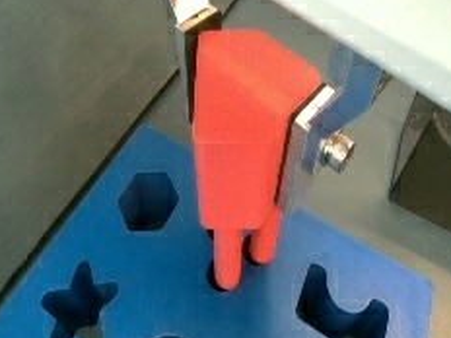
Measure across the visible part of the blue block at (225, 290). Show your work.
Physical size ≈ 26.1 cm
Edge pixels: (16, 290), (430, 290)
Size in the image = 430 - 16 = 414 px
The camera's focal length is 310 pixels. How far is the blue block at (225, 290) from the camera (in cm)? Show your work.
Depth = focal length * physical size / size in the image = 310 * 26.1 / 414 = 19.5 cm
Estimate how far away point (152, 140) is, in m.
0.247
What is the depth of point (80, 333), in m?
0.225
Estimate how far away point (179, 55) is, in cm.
14.3
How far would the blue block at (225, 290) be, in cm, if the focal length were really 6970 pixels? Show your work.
Depth = focal length * physical size / size in the image = 6970 * 26.1 / 414 = 439.4 cm
